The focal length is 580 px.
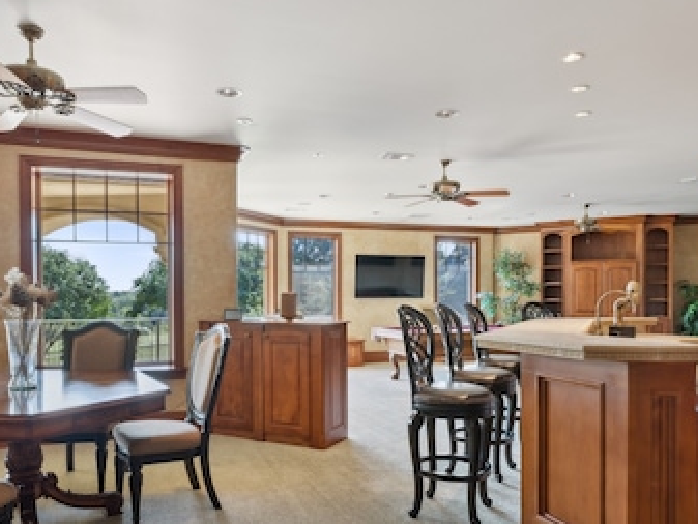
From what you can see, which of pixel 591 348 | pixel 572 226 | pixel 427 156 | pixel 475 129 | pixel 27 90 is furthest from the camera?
pixel 572 226

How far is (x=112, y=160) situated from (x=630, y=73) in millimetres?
4043

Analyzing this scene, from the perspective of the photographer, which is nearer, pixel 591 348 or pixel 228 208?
pixel 591 348

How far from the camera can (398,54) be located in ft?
11.1

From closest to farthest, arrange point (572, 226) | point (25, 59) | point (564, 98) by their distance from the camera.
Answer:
1. point (25, 59)
2. point (564, 98)
3. point (572, 226)

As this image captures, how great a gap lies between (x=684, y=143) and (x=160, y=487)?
17.2 feet

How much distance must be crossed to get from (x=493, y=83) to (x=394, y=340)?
605 cm

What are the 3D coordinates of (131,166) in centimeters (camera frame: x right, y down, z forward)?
(-195, -84, 514)

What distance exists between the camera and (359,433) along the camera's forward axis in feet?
16.5

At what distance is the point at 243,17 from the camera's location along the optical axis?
291 cm

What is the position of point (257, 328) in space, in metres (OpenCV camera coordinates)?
(-0.77, 0.56, 4.77)

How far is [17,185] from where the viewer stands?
4756 mm

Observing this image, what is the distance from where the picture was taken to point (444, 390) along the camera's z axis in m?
3.12

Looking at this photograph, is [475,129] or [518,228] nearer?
[475,129]

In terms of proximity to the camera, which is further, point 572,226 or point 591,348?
point 572,226

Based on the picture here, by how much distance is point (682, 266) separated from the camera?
34.6 ft

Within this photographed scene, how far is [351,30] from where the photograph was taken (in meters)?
3.06

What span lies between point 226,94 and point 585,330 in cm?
278

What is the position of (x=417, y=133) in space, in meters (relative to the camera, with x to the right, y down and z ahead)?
(0.57, -1.08, 5.07)

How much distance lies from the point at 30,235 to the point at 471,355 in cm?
774

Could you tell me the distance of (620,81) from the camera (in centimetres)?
388

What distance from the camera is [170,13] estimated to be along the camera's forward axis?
2848 mm

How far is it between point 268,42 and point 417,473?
2.46m
